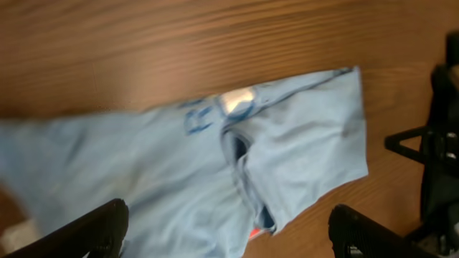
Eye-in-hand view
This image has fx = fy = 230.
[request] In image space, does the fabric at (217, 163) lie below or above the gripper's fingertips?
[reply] above
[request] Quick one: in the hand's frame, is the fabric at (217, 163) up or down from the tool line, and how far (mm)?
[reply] down by 95 mm
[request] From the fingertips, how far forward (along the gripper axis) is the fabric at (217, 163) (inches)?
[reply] approximately 6.8 in
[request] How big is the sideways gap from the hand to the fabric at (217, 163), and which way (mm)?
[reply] left by 16 mm
